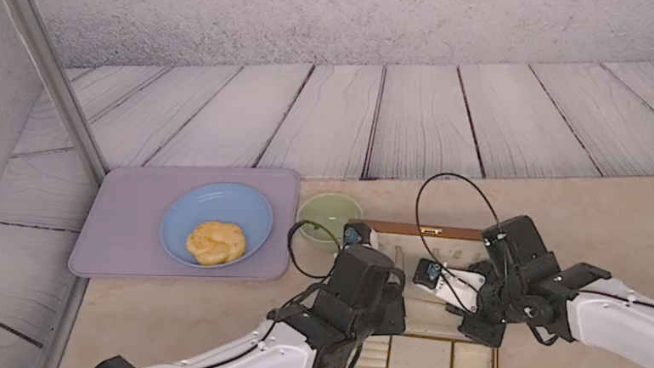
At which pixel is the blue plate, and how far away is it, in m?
(211, 200), 1.190 m
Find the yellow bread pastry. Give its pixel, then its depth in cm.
(213, 242), 109.6 cm
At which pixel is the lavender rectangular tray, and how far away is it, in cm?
(136, 200), 120.5 cm
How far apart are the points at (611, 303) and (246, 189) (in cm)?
75.3
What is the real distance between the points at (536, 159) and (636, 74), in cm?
23.6
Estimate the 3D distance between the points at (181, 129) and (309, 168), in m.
0.25
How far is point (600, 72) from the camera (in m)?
1.09
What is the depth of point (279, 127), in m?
1.18
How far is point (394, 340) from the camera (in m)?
0.94
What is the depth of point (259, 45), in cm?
105.2
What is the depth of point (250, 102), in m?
1.13
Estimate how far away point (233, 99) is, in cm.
113.1
